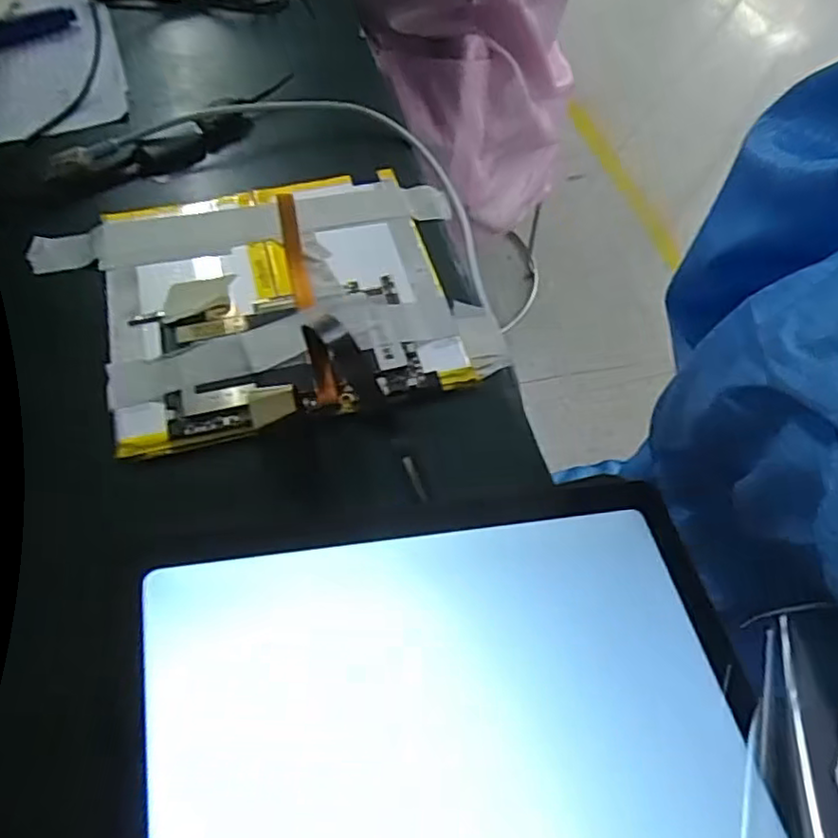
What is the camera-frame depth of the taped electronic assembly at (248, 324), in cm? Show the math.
Edges: (108, 409), (496, 321)
Real size across the view ≈ 15.9 cm
Size in the image = √((496 − 108)² + (409 − 321)²) = 398 px
Focal length ≈ 670 px
Distance from the camera = focal length × real size ÷ size in the image = 670 × 15.9 ÷ 398 = 26.8 cm
